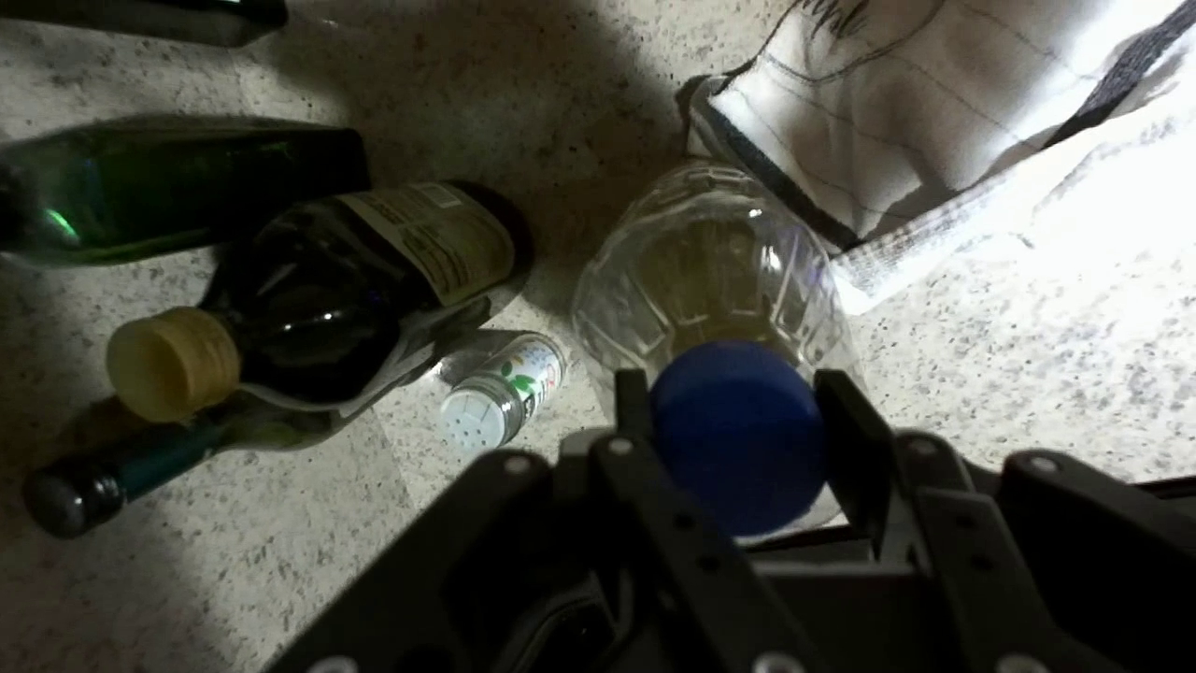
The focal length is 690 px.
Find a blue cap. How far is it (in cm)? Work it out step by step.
Pixel: (738, 445)
Edge pixels: (672, 364), (812, 504)
Size in pixels = sqrt((812 - 672)^2 + (504 - 364)^2) = 198 px
True size: about 4.3 cm
Distance from the camera = focal length * true size / size in pixels = 690 * 4.3 / 198 = 15.0 cm
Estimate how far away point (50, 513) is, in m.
0.264
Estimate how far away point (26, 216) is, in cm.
26.2
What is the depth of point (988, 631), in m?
0.074
